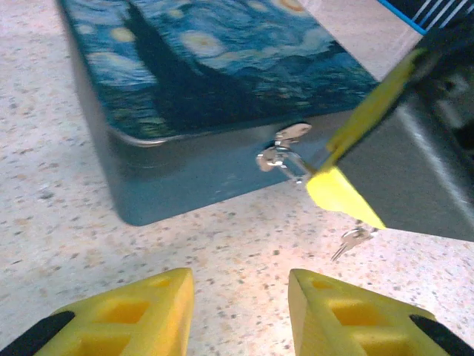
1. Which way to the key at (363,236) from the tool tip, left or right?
Right, judging by the image.
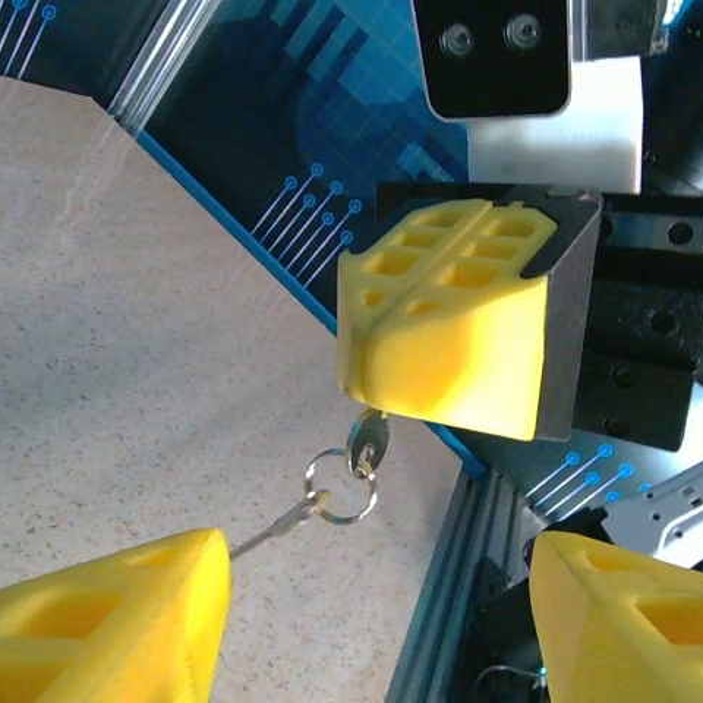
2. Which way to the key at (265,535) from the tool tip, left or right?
Left, judging by the image.
